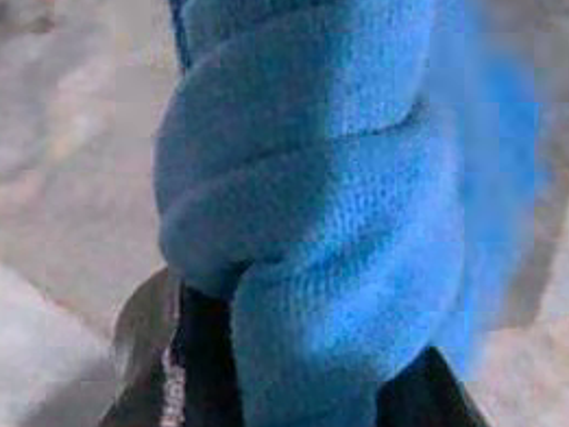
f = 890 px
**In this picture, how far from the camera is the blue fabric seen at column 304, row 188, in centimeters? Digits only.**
6.6

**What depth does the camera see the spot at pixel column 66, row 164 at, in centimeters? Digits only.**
80.7

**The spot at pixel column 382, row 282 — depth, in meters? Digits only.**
0.067

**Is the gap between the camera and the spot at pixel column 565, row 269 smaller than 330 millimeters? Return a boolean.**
false

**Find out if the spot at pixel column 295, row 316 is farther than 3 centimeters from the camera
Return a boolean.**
true

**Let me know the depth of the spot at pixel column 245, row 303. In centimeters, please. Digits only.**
6.6

